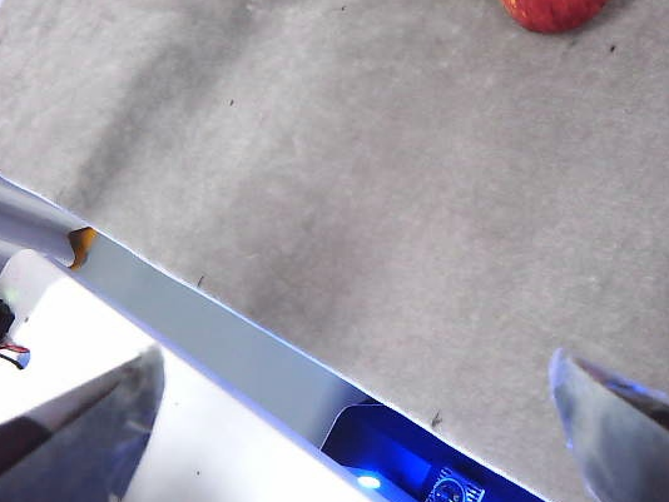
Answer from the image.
Q1. Please report the distance between the lens and point column 469, row 185.
1. 35.9 cm
2. 76.8 cm
A1. 1.

Q2. Which is the more distant of point column 580, row 382 and point column 416, row 278?
1. point column 580, row 382
2. point column 416, row 278
A2. 2.

Q3. Say the depth of point column 415, row 120.
1. 18.6 cm
2. 39.3 cm
A3. 2.

Q4. From this vantage point, how far off is point column 49, row 471?
1. 9.0 cm
2. 6.0 cm
A4. 1.

